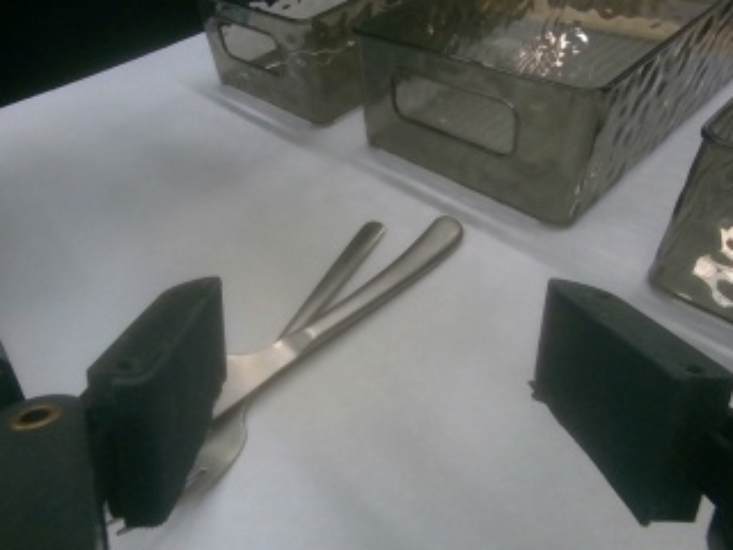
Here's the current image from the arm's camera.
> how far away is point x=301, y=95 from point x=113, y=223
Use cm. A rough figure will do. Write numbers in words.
Sixteen centimetres
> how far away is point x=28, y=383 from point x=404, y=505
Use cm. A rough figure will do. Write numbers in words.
Eighteen centimetres
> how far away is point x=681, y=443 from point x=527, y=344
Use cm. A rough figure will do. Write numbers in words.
Fifteen centimetres
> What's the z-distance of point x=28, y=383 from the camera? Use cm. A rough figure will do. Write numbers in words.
Twenty-two centimetres
